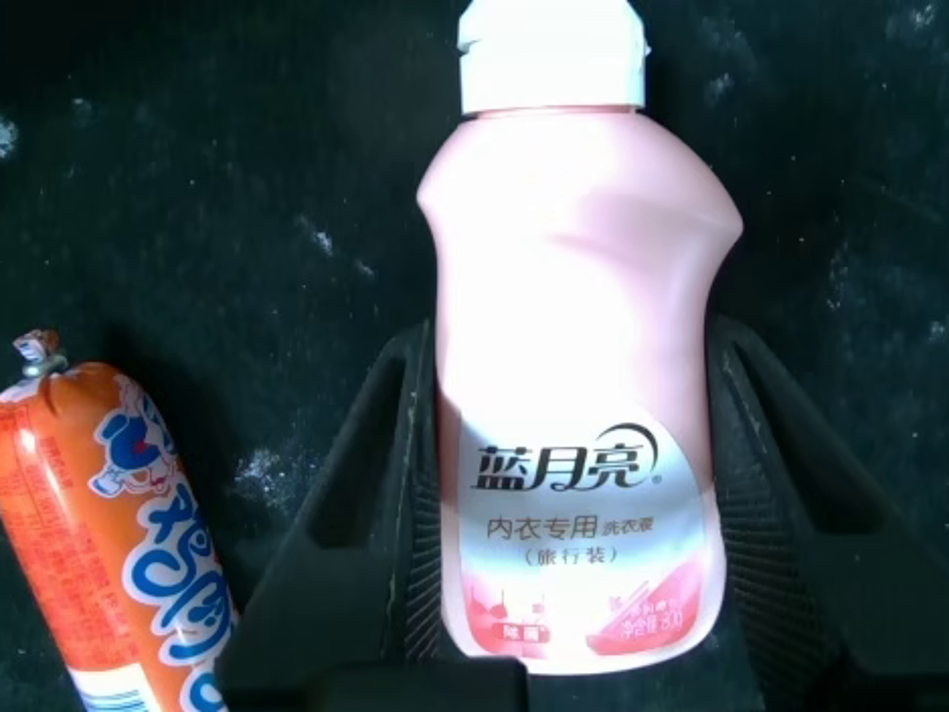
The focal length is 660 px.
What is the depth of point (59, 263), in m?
0.12
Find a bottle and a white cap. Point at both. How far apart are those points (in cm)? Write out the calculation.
Bottle: pixel (579, 211), depth ≈ 9.2 cm
White cap: pixel (553, 51), depth ≈ 9.2 cm
Gap across the image ≈ 2.3 cm
Depth gap = 9.2 − 9.2 = 0.0 cm
Total distance = √(gap across the image² + depth gap²) = √(2.3² + 0.0²) = 2.3 cm
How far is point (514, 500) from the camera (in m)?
0.10
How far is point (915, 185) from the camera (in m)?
0.12
